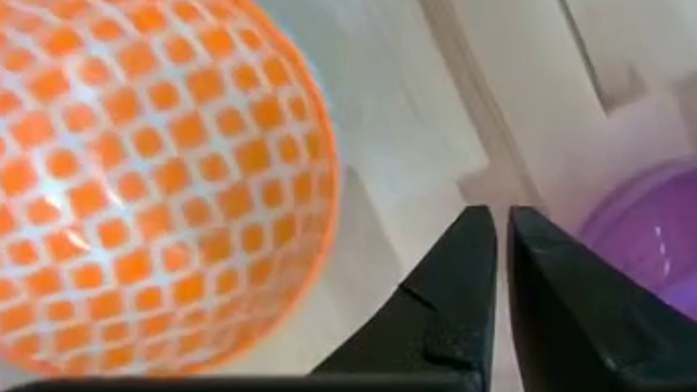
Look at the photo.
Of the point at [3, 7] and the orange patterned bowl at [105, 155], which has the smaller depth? The point at [3, 7] is closest.
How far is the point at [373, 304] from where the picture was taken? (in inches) About 9.7 in from the camera.
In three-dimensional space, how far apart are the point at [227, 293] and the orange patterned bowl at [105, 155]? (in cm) About 6.2 cm apart.
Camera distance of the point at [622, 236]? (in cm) Somewhere near 22.7 cm.
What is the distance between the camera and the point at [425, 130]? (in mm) Maybe 226 mm.
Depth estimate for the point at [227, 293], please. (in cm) Roughly 23.1 cm.
